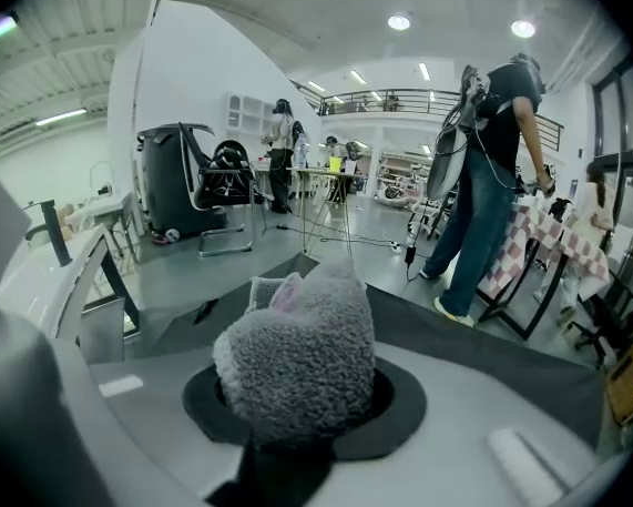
From the viewpoint of this photo, the spot at (x=347, y=101) is 4.63 m away.
The spot at (x=405, y=114) is at a depth of 3.58 m.
The depth of the spot at (x=232, y=272) is 1.04 m.
The depth of the spot at (x=386, y=109) is 4.15 m.
